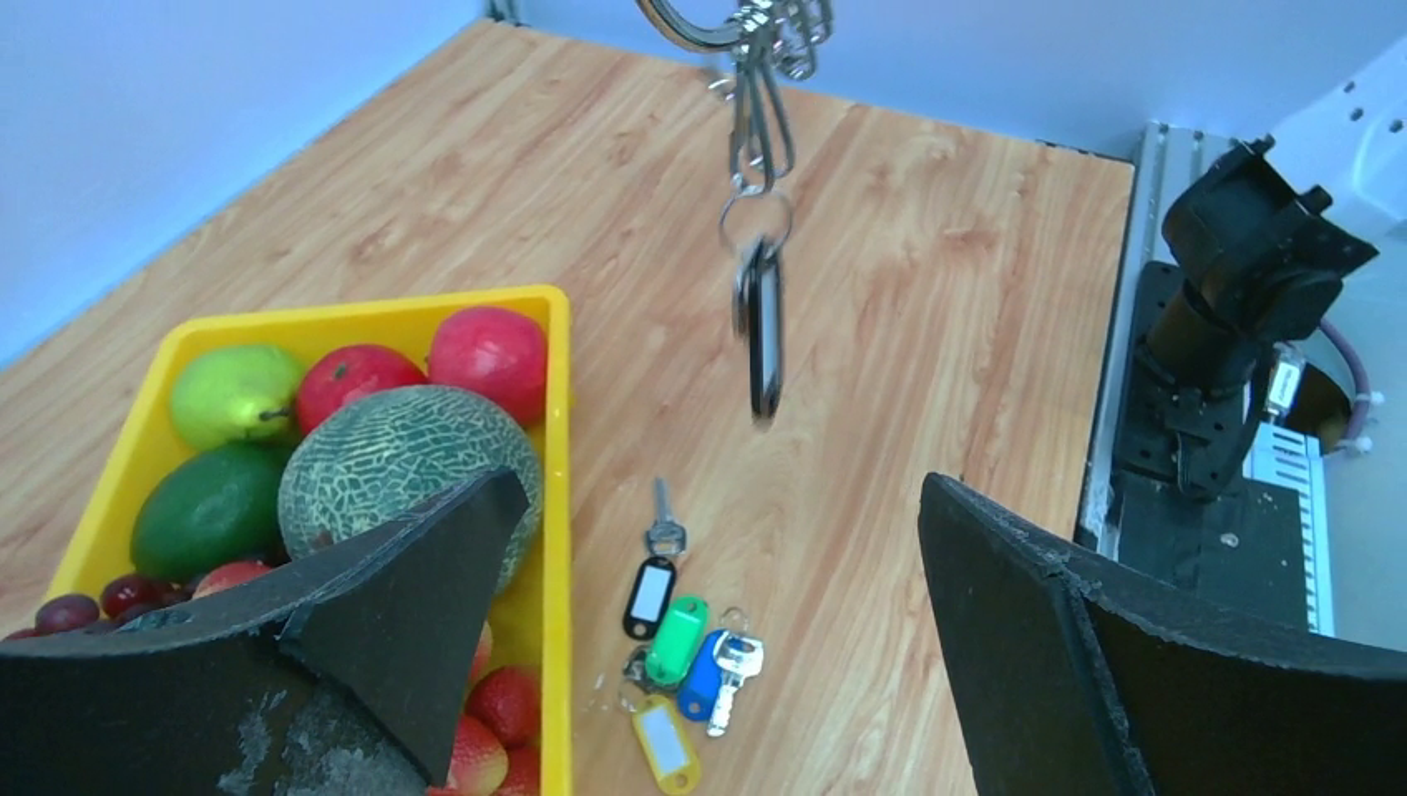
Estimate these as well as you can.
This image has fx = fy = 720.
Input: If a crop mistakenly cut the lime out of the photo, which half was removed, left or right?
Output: left
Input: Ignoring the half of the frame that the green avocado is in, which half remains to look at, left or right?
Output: right
